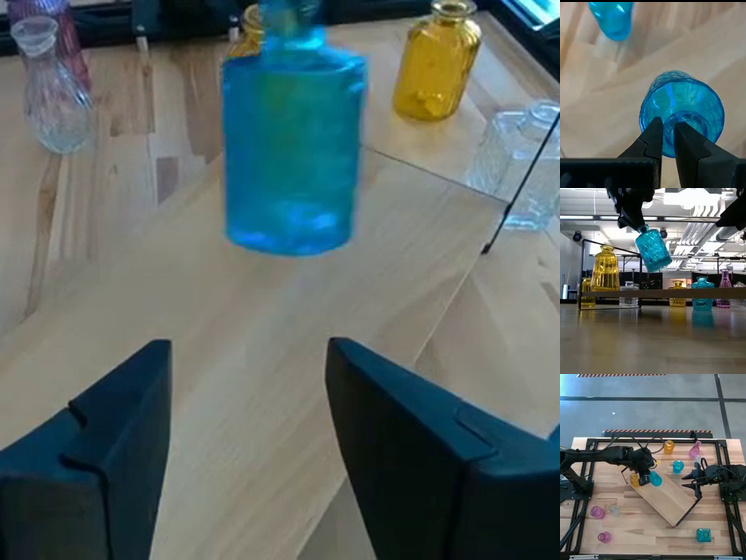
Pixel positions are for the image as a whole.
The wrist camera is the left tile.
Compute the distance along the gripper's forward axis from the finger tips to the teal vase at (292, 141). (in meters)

0.132 meters.

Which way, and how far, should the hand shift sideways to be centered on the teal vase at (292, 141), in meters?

Right: 0.027 meters.

